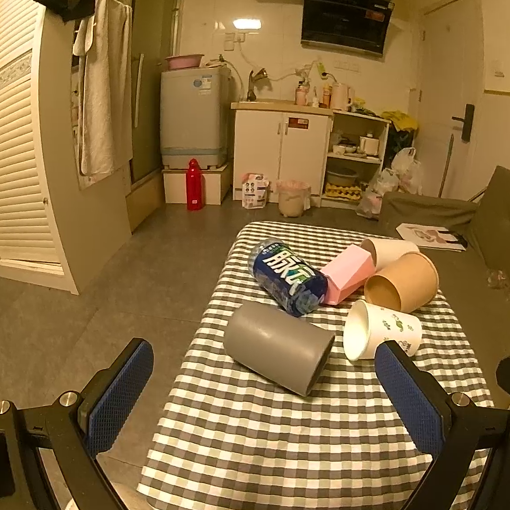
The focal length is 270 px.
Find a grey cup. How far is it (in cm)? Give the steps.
Pixel: (279, 347)
Endpoints: (262, 377), (289, 314)
Apparent span = sqrt((289 - 262)**2 + (377 - 314)**2) = 69 px
Physical span ~ 6.8 cm
Depth = focal length * physical span / apparent span = 270 * 6.8 / 69 = 26.6 cm
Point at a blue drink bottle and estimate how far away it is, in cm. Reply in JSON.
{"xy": [289, 277], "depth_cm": 33.9}
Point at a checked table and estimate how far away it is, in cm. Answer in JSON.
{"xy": [273, 439], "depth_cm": 21.5}
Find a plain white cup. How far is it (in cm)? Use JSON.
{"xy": [390, 249], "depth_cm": 41.0}
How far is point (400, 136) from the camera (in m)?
1.858
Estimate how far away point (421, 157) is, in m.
1.815
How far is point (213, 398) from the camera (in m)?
0.251
